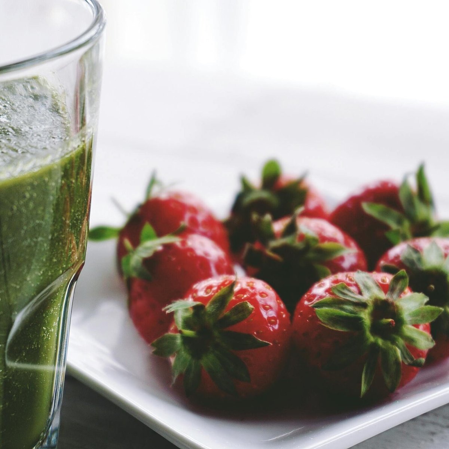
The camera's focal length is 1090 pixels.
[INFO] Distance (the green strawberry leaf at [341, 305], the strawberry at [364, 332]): 0.9 cm.
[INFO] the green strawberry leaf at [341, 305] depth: 27.2 cm.
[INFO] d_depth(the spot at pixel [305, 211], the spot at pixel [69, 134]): 11.3 cm.
